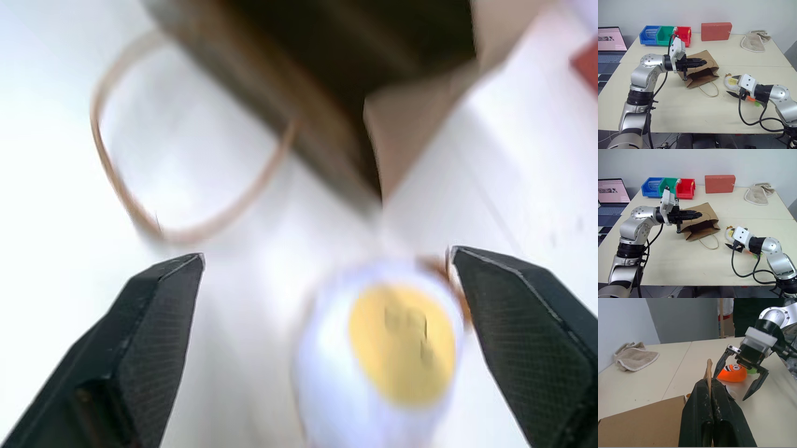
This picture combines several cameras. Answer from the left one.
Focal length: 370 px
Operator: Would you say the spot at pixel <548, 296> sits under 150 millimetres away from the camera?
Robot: yes
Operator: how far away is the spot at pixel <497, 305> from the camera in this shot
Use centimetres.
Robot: 8.3 centimetres
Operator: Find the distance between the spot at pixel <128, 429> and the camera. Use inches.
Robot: 2.5 inches
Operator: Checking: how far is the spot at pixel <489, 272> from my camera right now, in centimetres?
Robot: 8.4 centimetres
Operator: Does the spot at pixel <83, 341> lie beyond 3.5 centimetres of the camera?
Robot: yes
